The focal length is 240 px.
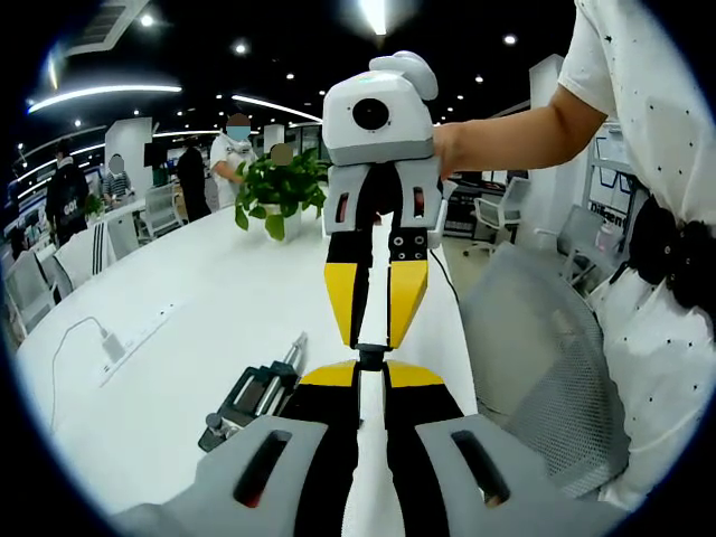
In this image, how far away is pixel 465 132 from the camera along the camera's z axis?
8.37 inches

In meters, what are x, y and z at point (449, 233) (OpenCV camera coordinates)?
(1.081, -0.365, 2.931)

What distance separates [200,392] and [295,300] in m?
0.266

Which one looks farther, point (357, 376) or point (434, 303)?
point (434, 303)

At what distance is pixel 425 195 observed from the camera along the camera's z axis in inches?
5.61

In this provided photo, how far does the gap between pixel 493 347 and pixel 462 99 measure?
5.948 m

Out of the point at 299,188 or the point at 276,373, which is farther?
the point at 299,188

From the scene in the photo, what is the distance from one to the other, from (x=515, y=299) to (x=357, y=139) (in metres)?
0.336

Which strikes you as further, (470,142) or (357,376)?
(470,142)

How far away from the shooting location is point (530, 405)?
200mm

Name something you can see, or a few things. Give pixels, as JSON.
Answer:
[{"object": "mesh chair", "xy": [558, 368]}]

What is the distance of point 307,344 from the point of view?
355 mm

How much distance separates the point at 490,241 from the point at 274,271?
112.27 inches

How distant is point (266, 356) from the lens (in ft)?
1.049

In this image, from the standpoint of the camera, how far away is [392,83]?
0.363ft

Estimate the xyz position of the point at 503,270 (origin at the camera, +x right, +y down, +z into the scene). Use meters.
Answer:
(0.246, 0.016, 0.371)

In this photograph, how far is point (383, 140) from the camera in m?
0.140

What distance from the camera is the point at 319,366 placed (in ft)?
1.032
